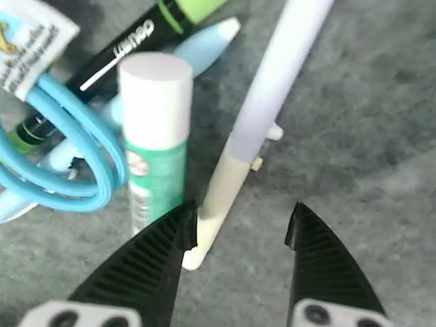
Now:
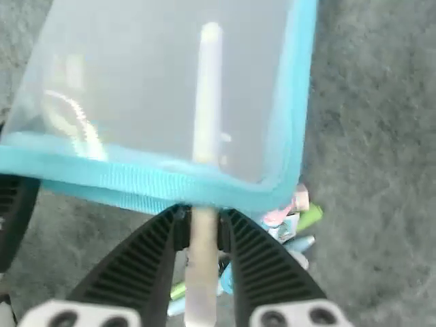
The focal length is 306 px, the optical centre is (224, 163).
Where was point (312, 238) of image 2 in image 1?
[230, 23]
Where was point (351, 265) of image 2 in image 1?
[341, 83]
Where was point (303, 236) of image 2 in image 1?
[211, 24]
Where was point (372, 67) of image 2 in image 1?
out of view
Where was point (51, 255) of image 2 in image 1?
out of view
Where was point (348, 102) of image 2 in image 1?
out of view
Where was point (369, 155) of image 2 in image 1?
out of view
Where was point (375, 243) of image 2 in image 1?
[403, 12]
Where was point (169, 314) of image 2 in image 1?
[4, 221]
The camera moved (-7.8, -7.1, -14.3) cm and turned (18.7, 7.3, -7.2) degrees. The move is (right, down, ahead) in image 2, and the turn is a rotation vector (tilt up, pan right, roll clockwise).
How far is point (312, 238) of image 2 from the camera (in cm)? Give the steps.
Match in image 1: (230, 23)
Lens distortion: small
Corrected for the turn = (230, 23) rotated by (-18.7, -7.3, 7.2) degrees = (202, 130)
Shift in x = 202 - 312 = -110 px
Pixels from centre = 202 - 224 = -22 px
Depth = (focal length * move right - pixels from centre * move ahead) / shift = (306 * (-7.8) - (-22) * (-14.3)) / (-110) = (-2386.8 - 314.6) / (-110) = -2701.4 / (-110) = 24.6 cm
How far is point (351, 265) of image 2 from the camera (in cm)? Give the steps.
Match in image 1: (341, 83)
Lens distortion: small
Corrected for the turn = (341, 83) rotated by (-18.7, -7.3, 7.2) degrees = (298, 198)
Shift in y = 198 - 265 = -67 px
Pixels from centre = 198 - 163 = 35 px
Depth = (focal length * move down - pixels from centre * move ahead) / shift = (306 * (-7.1) - 35 * (-14.3)) / (-67) = (-2172.6 - (-500.5)) / (-67) = -1672.1 / (-67) = 25.0 cm
